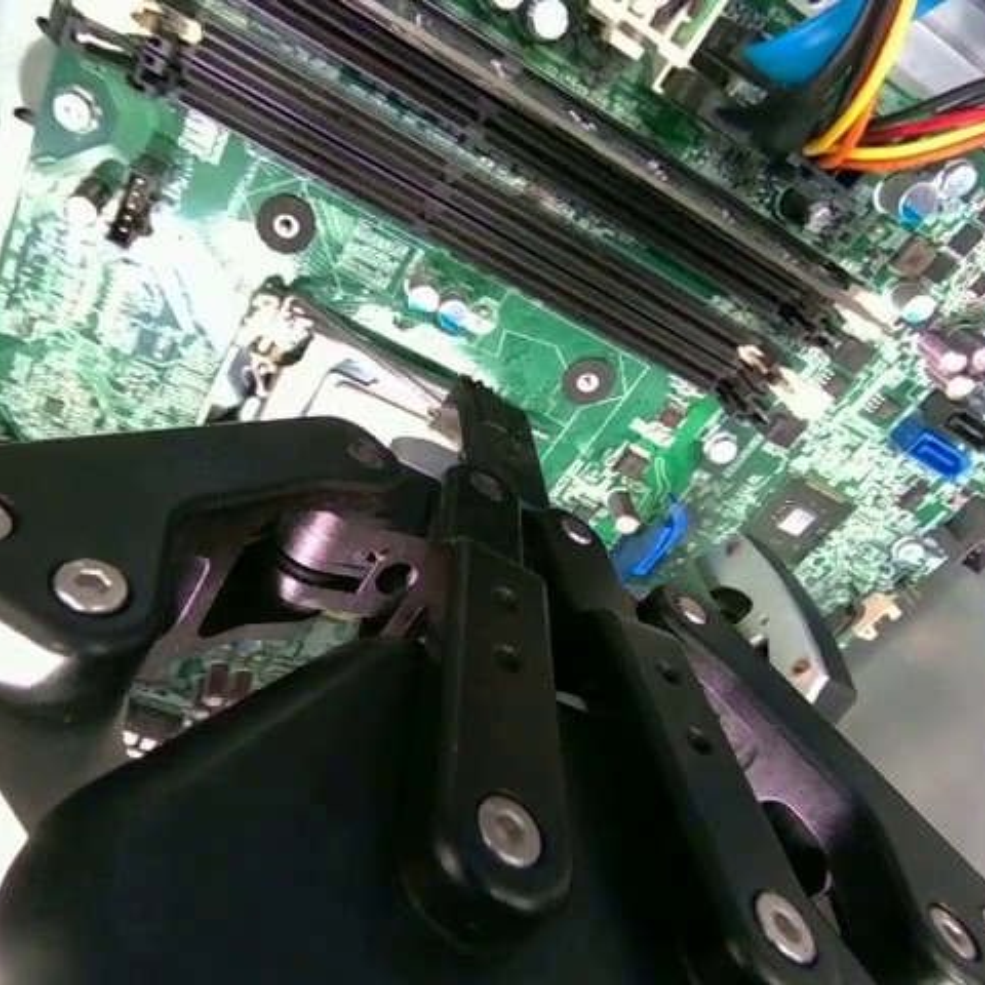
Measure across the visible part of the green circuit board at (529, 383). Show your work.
Physical size ≈ 23.7 cm
Edges: (4, 244), (966, 500)
Apparent size = √((966 − 4)² + (500 − 244)²) = 995 px
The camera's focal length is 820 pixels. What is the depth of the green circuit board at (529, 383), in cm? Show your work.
Distance from the camera = focal length × physical size / apparent size = 820 × 23.7 / 995 = 19.5 cm
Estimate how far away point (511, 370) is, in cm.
18.5
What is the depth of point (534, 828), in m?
0.066
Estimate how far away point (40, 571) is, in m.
0.070
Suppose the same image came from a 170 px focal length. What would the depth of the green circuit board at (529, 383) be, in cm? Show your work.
Distance from the camera = focal length × physical size / apparent size = 170 × 23.7 / 995 = 4.0 cm
